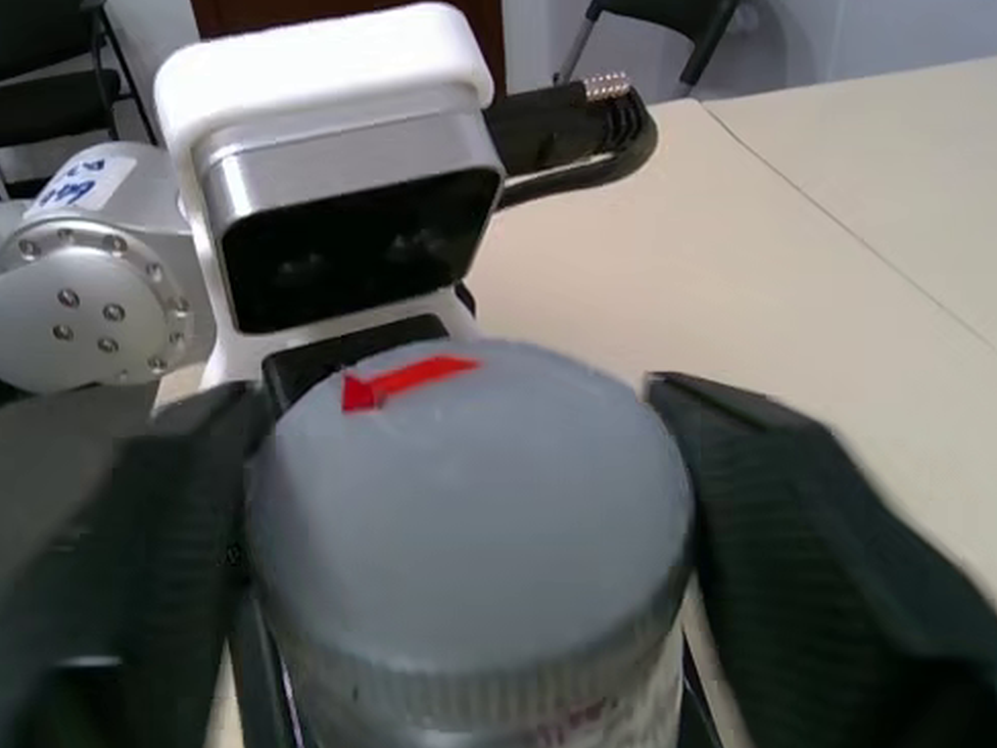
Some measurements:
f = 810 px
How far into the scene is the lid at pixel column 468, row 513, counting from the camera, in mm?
77

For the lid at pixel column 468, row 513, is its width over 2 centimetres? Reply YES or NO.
YES

